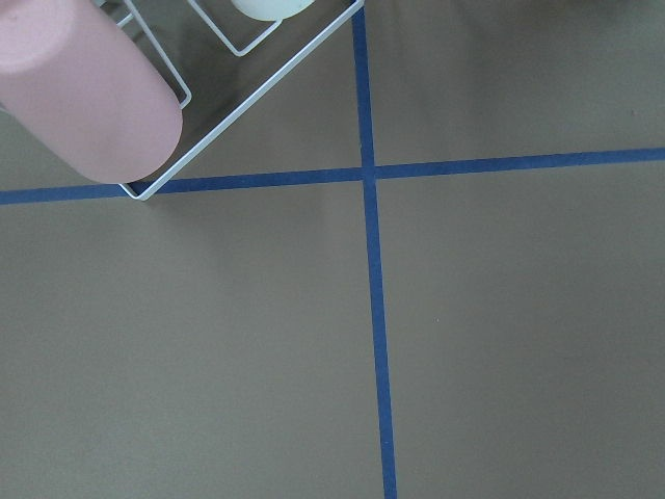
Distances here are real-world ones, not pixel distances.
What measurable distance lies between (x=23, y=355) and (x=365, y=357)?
25.5 cm

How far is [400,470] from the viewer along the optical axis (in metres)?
0.367

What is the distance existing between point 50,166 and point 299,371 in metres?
0.239

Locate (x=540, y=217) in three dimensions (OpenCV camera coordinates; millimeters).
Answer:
(157, -26, 365)

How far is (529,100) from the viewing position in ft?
1.192

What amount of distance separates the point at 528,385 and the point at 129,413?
0.301 m

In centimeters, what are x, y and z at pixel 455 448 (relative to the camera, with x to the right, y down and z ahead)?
(9.3, 14.9, 36.7)

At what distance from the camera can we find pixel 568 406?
36.9cm

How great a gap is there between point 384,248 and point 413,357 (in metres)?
0.084

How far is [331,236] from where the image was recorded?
1.188 feet

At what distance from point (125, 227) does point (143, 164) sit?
9.3 centimetres

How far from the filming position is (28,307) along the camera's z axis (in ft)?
1.173

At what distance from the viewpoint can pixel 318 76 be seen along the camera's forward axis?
1.179ft

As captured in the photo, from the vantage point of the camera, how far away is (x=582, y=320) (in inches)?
14.48

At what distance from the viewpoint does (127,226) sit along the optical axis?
358 millimetres

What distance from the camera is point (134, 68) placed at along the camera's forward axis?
9.67 inches

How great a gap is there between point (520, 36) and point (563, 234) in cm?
15.2

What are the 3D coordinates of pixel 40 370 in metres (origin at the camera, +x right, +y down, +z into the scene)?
(-0.218, 0.088, 0.359)
